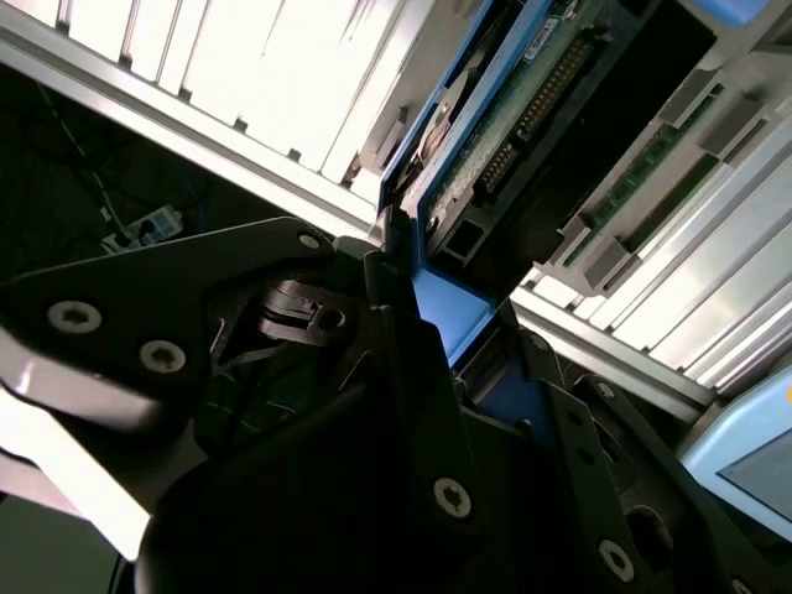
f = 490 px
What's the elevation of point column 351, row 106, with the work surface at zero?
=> 0 millimetres
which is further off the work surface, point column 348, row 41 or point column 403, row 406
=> point column 403, row 406
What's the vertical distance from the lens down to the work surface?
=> 334 millimetres
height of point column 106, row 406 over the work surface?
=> 289 millimetres
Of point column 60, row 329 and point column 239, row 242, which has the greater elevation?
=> point column 60, row 329
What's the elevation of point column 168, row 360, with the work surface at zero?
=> 282 millimetres
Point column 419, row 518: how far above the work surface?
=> 296 millimetres
